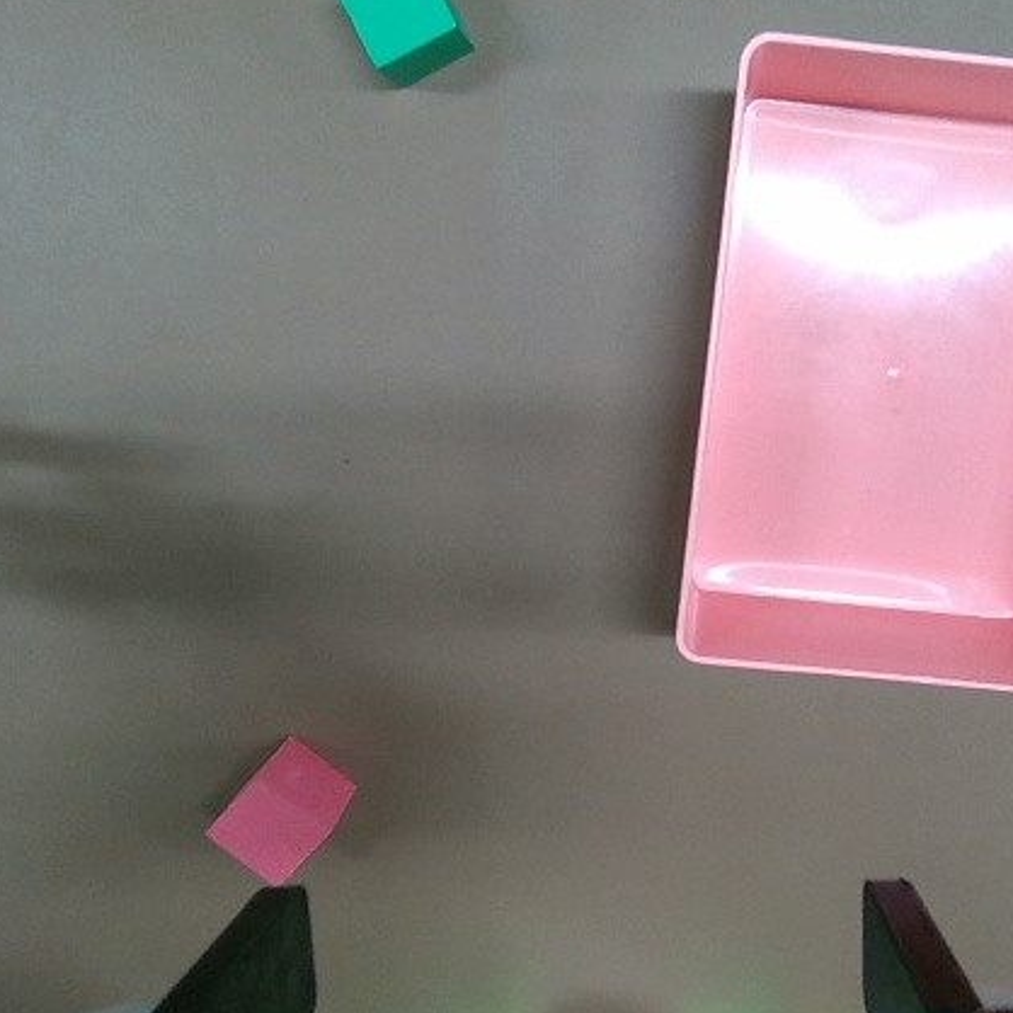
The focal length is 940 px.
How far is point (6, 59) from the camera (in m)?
0.534
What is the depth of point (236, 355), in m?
0.581
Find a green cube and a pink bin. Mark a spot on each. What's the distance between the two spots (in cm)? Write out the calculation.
Green cube: pixel (405, 18), depth: about 48.1 cm
Pink bin: pixel (965, 236), depth: about 55.5 cm
Difference in the image plane: about 32.6 cm
Depth difference = 55.5 - 48.1 = 7.4 cm
Straight-line distance = sqrt(difference in the image plane^2 + depth difference^2) = sqrt(32.6^2 + 7.4^2) = 33.4 cm
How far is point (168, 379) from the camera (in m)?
0.587
